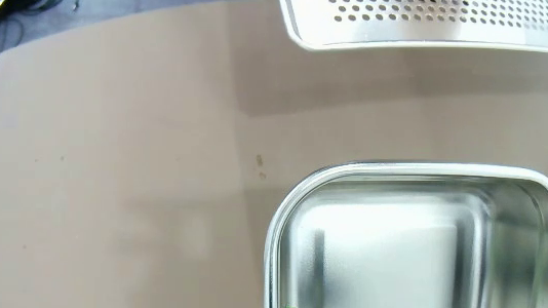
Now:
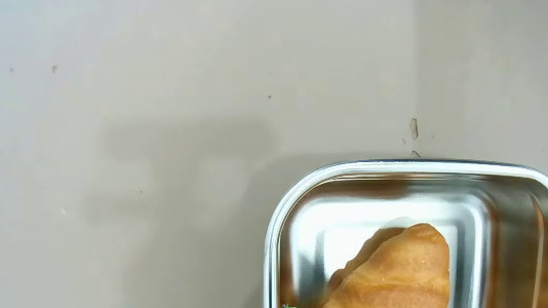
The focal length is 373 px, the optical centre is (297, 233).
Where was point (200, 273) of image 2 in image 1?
[156, 259]
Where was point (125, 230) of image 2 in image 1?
[114, 242]
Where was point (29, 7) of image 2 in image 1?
[40, 123]
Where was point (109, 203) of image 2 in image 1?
[104, 229]
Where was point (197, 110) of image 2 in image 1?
[143, 173]
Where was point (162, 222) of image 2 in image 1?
[133, 234]
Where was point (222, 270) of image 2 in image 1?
[167, 255]
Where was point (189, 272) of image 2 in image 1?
[150, 259]
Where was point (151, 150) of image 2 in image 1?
[123, 197]
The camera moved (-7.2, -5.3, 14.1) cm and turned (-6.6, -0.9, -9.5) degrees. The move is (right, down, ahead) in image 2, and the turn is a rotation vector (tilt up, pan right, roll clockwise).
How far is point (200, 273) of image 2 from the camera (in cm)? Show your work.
Match in image 1: (156, 259)
Lens distortion: too large to triangulate
Depth ~ 17.5 cm
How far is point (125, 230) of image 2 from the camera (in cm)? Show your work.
Match in image 1: (114, 242)
Lens distortion: too large to triangulate
Depth ~ 16.9 cm
